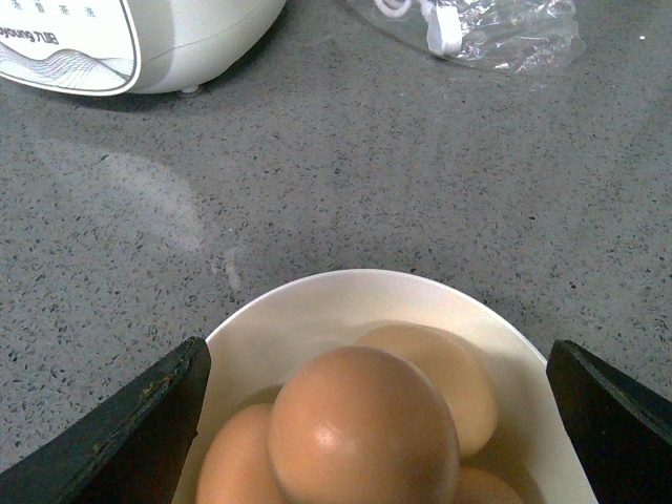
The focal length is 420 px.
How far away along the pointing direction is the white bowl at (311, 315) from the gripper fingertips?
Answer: approx. 3.8 centimeters
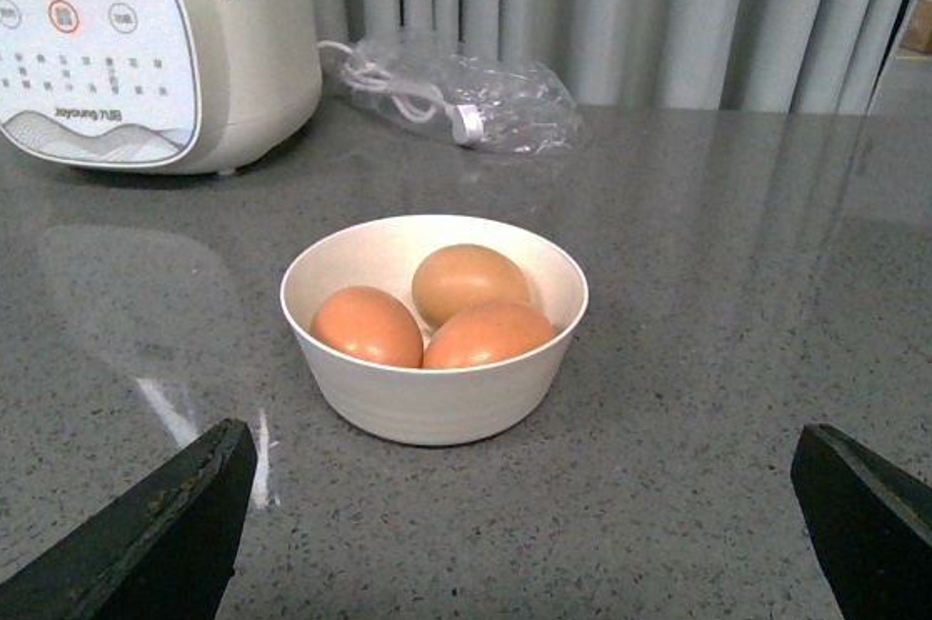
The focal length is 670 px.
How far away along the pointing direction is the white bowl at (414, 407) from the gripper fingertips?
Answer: approx. 9.9 centimeters
